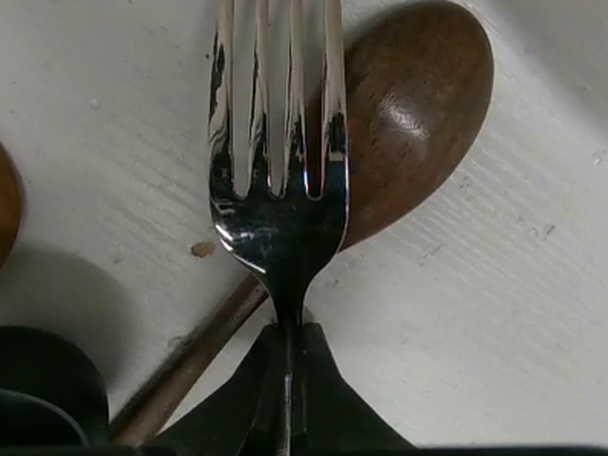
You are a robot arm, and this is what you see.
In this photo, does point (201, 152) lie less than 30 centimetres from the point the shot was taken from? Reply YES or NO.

YES.

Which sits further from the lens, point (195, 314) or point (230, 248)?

That's point (195, 314).

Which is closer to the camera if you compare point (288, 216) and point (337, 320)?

Point (288, 216), I think.

